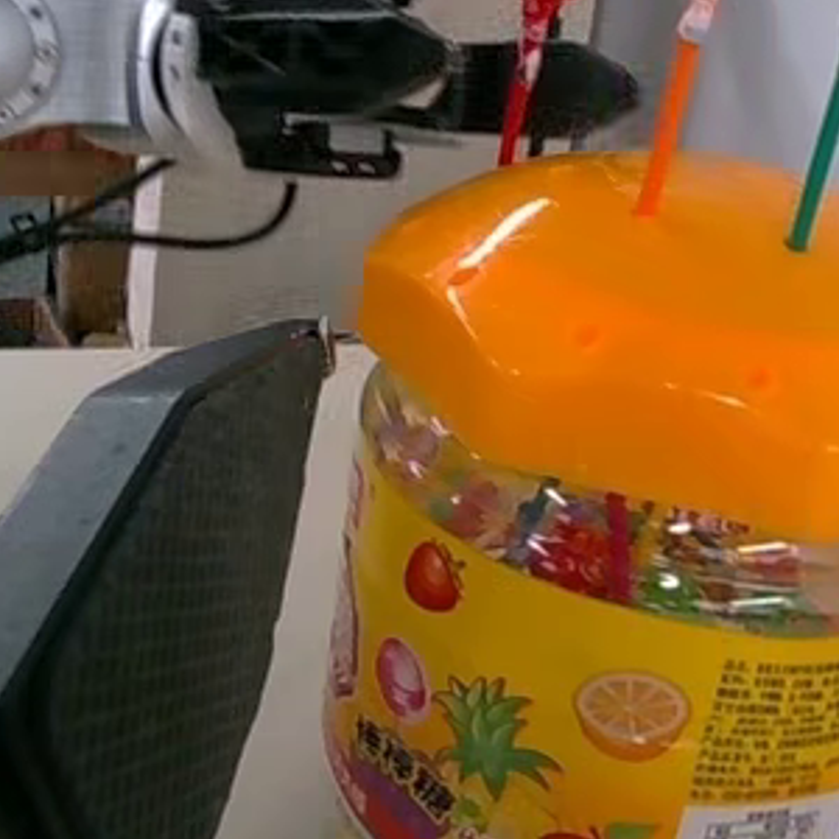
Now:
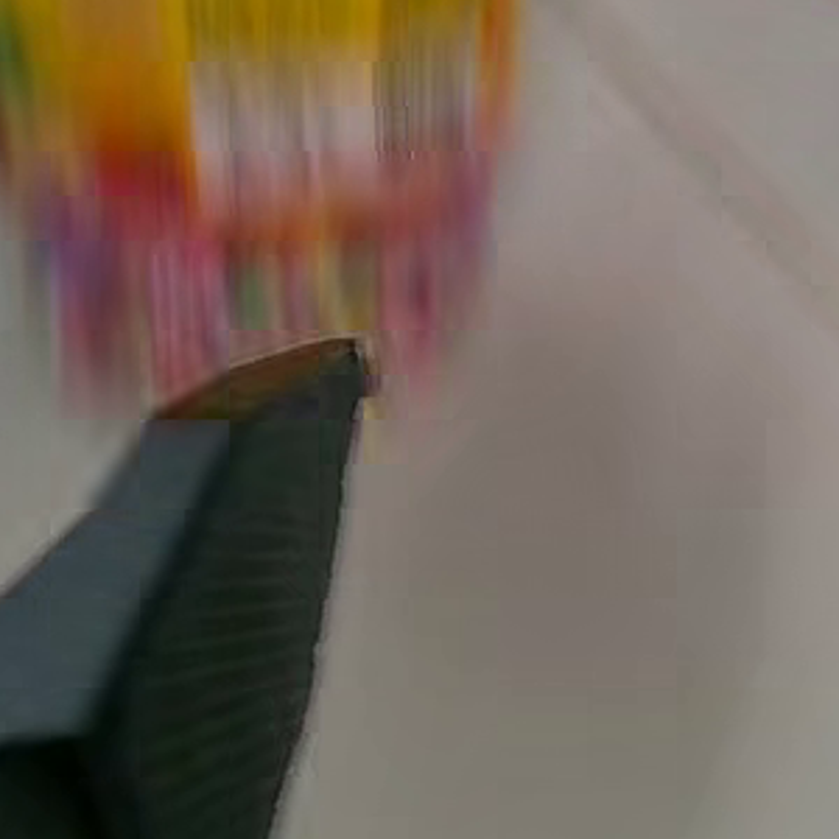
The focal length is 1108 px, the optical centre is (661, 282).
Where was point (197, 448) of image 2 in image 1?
on the gripper
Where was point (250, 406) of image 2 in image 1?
on the gripper
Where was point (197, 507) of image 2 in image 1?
on the gripper
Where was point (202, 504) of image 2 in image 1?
on the gripper
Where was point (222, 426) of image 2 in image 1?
on the gripper
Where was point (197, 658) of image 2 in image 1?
on the gripper
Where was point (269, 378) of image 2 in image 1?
on the gripper
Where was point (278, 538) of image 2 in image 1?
on the gripper
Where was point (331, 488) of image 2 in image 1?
on the gripper
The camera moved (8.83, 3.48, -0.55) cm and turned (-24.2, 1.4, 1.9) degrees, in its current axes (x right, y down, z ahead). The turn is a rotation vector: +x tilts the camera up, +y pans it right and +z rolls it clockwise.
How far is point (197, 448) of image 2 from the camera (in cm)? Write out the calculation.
Match in image 1: it moves with the camera, so can't triangulate
Depth ≈ 7.2 cm
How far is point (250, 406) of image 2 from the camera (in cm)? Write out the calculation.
Match in image 1: it moves with the camera, so can't triangulate
Depth ≈ 7.8 cm
